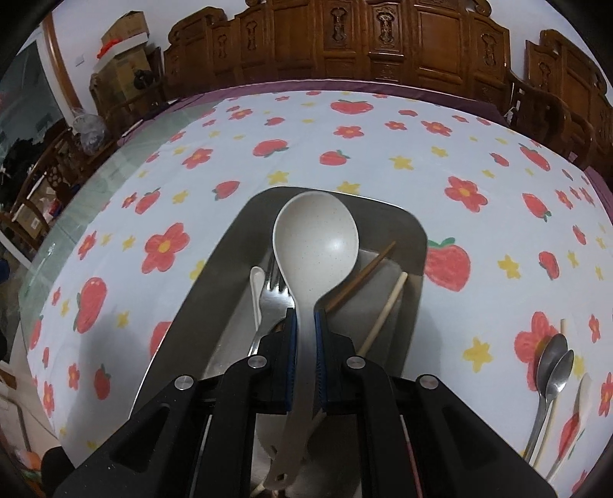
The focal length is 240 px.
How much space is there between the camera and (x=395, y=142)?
282 millimetres

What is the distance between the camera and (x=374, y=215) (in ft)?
0.495

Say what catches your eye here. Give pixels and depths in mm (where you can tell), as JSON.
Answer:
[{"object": "white utensil", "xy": [256, 284], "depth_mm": 177}, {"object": "pale chopstick", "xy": [385, 310], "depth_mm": 152}, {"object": "steel tray", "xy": [226, 261], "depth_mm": 153}, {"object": "brown chopstick", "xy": [364, 274], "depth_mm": 166}, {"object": "pale utensil", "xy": [582, 398]}, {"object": "large cream ladle spoon", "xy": [316, 238], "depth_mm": 139}]

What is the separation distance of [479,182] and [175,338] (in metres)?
0.341

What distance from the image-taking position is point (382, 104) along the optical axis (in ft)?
1.214

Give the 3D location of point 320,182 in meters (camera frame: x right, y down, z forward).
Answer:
(0.017, -0.083, 0.248)

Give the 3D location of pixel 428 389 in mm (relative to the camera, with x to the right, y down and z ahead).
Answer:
(39, 42, 60)

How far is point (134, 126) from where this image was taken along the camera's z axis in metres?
1.025

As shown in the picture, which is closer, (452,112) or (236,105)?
(452,112)

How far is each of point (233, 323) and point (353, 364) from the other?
0.117m

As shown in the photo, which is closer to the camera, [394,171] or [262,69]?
[394,171]

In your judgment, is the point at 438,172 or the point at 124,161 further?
the point at 124,161

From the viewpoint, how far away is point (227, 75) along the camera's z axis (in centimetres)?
104.6

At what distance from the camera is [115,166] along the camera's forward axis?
0.450 metres

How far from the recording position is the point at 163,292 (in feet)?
0.640

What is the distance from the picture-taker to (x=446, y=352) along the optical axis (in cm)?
13.5

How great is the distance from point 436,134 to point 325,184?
22.3cm

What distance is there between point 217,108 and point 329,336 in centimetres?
62.3
